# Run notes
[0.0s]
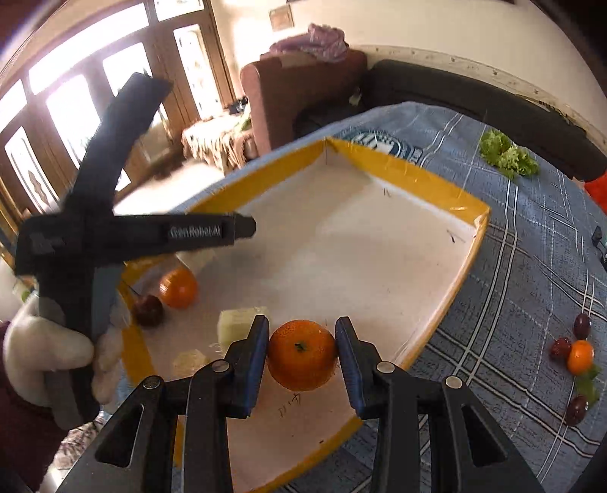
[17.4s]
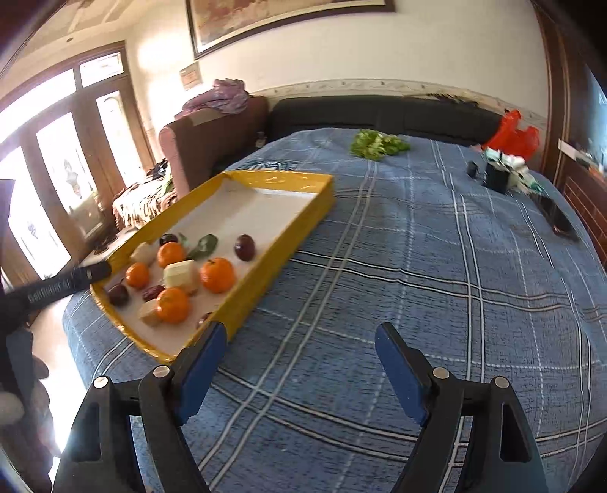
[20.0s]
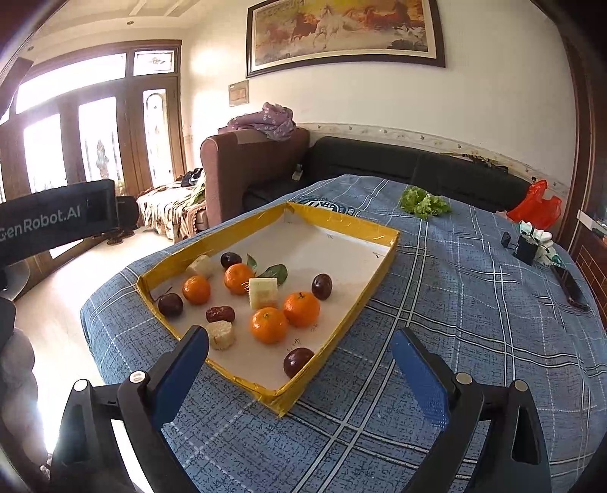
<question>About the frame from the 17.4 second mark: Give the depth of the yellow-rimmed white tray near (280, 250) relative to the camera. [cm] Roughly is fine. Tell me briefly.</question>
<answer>23 cm.</answer>
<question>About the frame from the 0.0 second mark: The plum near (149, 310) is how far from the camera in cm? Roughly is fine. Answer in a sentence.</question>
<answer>It's about 17 cm away.</answer>
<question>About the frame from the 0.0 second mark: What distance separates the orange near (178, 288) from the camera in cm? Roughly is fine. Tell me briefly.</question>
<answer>Roughly 18 cm.</answer>
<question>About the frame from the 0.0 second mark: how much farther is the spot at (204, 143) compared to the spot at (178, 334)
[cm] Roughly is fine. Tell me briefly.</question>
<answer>Roughly 164 cm farther from the camera.</answer>
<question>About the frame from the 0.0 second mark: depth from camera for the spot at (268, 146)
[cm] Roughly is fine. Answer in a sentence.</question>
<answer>The spot at (268, 146) sits about 128 cm away.</answer>
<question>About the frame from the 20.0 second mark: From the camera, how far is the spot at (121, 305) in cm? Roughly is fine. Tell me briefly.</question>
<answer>Looks like 23 cm.</answer>
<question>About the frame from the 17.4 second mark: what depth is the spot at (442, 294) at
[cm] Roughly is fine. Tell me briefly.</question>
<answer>Somewhere near 19 cm.</answer>
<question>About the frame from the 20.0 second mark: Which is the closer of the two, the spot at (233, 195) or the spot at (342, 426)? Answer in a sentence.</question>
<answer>That's the spot at (342, 426).</answer>
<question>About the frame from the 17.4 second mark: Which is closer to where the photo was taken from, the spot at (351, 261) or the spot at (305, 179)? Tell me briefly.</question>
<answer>Looks like the spot at (351, 261).</answer>
